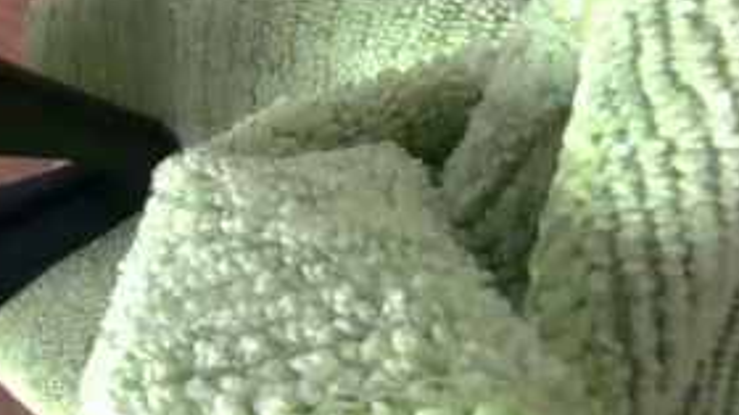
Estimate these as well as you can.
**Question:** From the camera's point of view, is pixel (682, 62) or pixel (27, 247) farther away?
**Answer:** Pixel (27, 247).

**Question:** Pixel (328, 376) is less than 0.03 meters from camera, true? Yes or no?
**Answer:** No.

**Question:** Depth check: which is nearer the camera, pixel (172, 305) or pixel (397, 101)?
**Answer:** Pixel (172, 305).

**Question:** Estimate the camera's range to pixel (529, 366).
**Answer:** About 0.07 meters.

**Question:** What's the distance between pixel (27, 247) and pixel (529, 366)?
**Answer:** About 0.13 meters.

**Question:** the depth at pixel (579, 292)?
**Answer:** About 0.09 meters.

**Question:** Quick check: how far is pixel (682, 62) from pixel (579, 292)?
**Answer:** About 0.02 meters.

